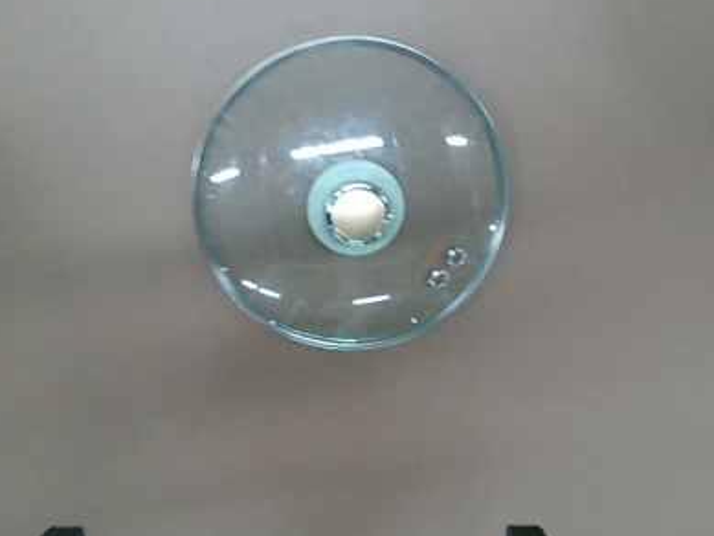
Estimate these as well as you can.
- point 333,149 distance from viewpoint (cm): 53.4
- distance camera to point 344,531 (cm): 62.0
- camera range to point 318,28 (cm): 51.2
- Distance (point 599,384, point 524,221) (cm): 15.9
